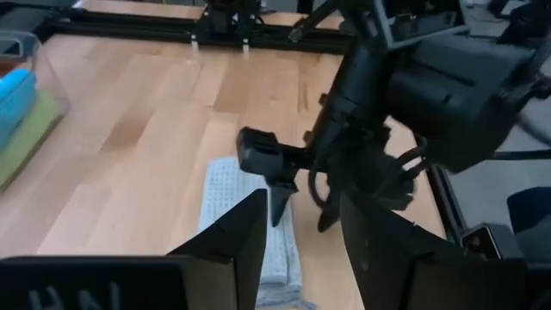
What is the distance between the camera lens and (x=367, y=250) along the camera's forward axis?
3.15 inches

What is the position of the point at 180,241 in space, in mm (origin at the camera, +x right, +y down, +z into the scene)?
(-112, 97, 320)

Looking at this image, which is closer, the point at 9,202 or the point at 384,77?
the point at 384,77

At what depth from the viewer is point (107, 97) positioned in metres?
0.47

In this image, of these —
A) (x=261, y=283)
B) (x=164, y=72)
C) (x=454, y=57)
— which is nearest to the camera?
(x=454, y=57)

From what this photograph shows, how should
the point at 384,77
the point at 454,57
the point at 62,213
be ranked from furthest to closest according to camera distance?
the point at 62,213
the point at 384,77
the point at 454,57

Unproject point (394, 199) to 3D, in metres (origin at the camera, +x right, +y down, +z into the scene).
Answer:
(0.093, 0.033, 0.220)

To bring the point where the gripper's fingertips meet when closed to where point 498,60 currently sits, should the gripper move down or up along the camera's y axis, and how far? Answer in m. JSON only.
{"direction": "up", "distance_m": 0.073}

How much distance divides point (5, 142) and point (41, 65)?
0.12 metres

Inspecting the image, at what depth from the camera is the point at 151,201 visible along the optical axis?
1.151 feet

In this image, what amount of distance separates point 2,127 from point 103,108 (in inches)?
5.31

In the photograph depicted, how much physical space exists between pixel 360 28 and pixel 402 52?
0.03 metres

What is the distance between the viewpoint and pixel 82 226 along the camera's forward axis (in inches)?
12.82

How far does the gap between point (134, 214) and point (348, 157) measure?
26.5 cm

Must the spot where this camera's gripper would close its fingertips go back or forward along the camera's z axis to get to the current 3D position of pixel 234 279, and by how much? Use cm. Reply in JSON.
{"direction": "back", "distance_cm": 5.1}

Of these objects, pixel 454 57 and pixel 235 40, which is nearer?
pixel 454 57

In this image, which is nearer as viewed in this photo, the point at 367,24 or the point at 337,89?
the point at 367,24

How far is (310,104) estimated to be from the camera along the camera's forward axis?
48.5cm

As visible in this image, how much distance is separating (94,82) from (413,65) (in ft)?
1.74

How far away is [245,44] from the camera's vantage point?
57.6 cm

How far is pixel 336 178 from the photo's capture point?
0.811 feet

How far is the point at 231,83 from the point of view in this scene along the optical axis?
0.51 m

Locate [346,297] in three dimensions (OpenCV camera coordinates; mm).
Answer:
(72, 147, 291)

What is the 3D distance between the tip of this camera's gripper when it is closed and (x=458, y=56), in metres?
0.14

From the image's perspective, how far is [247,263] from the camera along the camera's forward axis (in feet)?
0.23

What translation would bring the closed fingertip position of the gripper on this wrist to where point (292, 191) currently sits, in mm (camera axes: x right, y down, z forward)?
(4, 13, 158)

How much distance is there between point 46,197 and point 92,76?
0.26 metres
